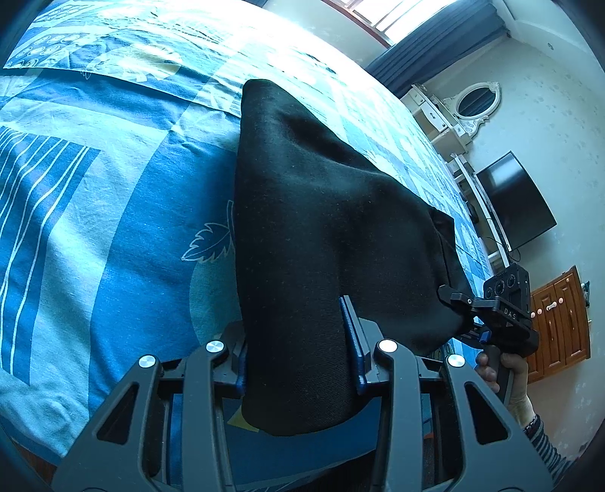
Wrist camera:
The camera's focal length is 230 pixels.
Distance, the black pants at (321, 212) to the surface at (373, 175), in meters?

0.099 m

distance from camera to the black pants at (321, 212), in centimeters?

11.9 cm

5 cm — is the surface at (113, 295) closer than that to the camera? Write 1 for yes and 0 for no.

0

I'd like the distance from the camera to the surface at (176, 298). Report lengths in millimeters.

110 mm

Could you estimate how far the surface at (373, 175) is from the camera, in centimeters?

19.1 cm

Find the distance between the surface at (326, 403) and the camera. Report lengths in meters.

0.072 m

